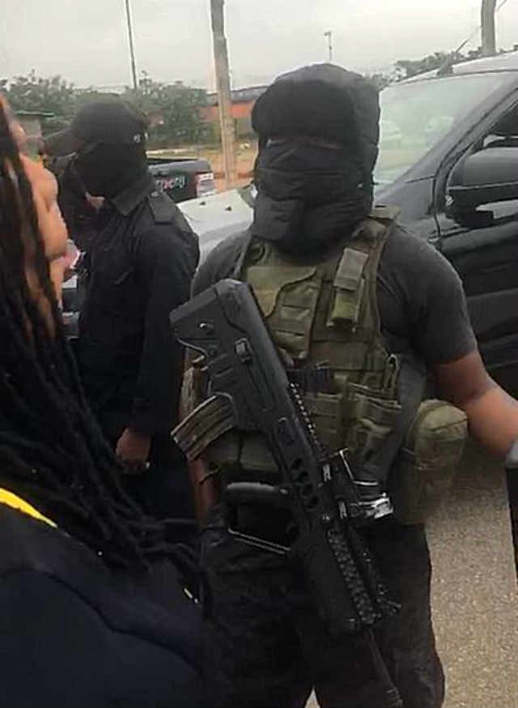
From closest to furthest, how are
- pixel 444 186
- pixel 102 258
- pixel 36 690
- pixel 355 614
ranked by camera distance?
pixel 36 690
pixel 355 614
pixel 102 258
pixel 444 186

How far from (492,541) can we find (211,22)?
10.1m

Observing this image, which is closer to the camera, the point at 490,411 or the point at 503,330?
the point at 490,411

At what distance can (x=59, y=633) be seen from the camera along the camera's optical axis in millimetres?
855

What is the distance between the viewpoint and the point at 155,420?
3072mm

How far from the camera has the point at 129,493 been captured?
1.17m

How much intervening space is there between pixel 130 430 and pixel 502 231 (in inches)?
72.6

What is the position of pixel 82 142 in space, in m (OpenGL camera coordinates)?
(-0.51, 0.60, -3.13)

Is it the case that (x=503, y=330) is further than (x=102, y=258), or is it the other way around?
(x=503, y=330)

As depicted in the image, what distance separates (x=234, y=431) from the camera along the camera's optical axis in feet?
6.46

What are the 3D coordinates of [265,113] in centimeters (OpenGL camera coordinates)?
(1, 45, -207)

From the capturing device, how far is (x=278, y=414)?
189 cm

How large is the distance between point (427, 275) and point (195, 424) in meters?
0.50

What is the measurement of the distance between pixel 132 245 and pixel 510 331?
1.82 m

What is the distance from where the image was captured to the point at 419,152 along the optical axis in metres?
4.35

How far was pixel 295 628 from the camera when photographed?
6.57ft

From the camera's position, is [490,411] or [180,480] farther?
[180,480]

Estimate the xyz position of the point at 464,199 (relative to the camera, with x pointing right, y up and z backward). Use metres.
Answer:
(0.77, 0.58, -4.10)

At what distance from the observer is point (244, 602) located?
2.03 m

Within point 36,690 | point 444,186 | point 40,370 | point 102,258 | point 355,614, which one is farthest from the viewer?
point 444,186

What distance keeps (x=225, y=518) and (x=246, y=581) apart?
0.12 m

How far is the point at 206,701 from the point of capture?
1.01 meters

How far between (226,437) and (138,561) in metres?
0.94
